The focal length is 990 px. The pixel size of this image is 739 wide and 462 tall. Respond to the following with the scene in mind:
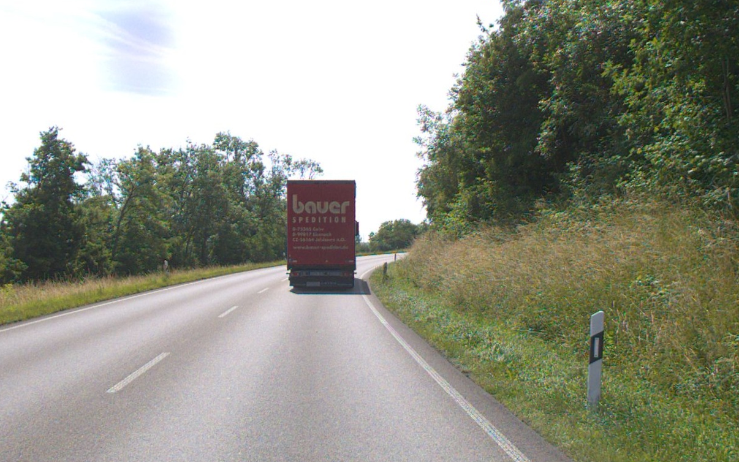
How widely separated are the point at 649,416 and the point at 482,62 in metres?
26.6

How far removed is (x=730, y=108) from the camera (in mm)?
19687

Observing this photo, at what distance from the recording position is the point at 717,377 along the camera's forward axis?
10.5 meters

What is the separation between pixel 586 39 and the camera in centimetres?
2728

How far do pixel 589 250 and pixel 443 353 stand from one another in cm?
532

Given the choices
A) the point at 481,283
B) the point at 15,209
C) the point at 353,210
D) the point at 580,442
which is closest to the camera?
the point at 580,442

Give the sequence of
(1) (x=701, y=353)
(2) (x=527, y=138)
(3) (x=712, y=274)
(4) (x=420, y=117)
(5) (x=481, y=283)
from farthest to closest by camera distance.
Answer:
(4) (x=420, y=117)
(2) (x=527, y=138)
(5) (x=481, y=283)
(3) (x=712, y=274)
(1) (x=701, y=353)

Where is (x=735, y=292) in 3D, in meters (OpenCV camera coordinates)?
(3.80, 0.61, 10.47)

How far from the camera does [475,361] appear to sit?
1395 centimetres

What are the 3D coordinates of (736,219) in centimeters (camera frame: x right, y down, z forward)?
(492, -14, 1355)

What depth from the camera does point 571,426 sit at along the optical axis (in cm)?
861

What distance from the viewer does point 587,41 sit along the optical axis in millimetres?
26680

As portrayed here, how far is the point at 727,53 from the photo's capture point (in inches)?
656

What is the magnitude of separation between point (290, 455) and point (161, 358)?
690cm

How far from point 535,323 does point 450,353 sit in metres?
3.94

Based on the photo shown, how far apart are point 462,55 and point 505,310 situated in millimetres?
18329

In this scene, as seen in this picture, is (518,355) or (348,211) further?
(348,211)

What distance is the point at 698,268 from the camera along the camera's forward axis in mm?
13717

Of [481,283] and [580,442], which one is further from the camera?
[481,283]

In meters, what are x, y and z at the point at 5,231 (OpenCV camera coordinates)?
(-26.07, 0.01, 69.71)

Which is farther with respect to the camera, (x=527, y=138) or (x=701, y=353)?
(x=527, y=138)

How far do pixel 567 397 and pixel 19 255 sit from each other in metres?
65.0

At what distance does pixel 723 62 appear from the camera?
19.0 meters
